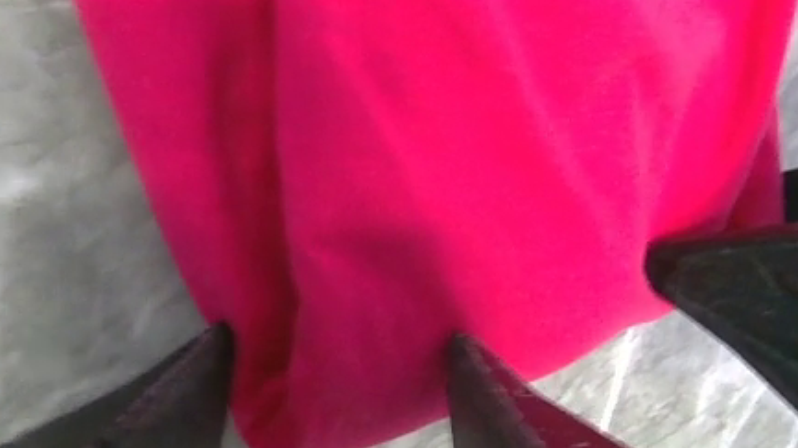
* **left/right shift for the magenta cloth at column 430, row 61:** right by 0.018 metres
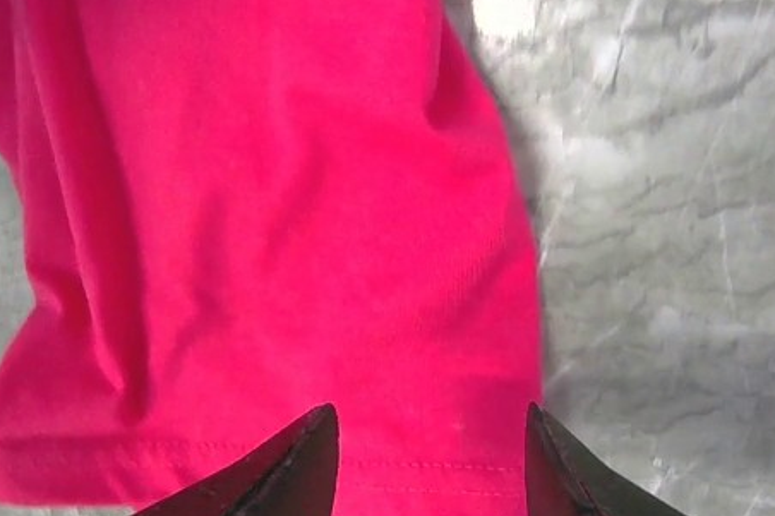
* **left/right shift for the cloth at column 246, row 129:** left by 0.047 metres
